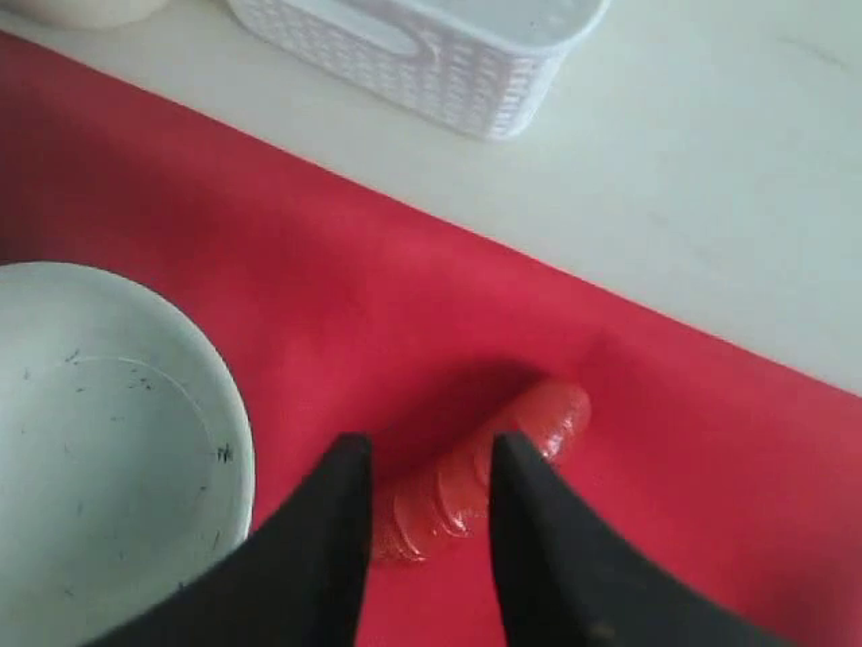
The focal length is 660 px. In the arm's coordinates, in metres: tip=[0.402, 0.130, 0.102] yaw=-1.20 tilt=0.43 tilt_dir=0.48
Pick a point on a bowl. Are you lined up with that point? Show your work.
Bowl: at (96, 445)
Spot straight below the gripper: (442, 416)
Offset right in the image: about -0.122 m
Offset up in the image: about -0.012 m
Image right, in the arm's axes = (cos(yaw), sin(yaw)) = (cos(-1.20), sin(-1.20)) = (0.362, -0.932)
Image up, in the arm's axes = (-sin(yaw), cos(yaw)) = (0.932, 0.362)
Move = offset right * image right + offset up * image up = -0.122 * (0.362, -0.932) + (-0.012) * (0.932, 0.362) = (-0.055, 0.109) m
New position = tip + move = (0.402, 0.130) + (-0.055, 0.109) = (0.347, 0.239) m
Length of the move = sqrt((-0.055)^2 + 0.109^2) = 0.122 m
Lined up (within 0.02 m)? 0.122 >= 0.02, so no
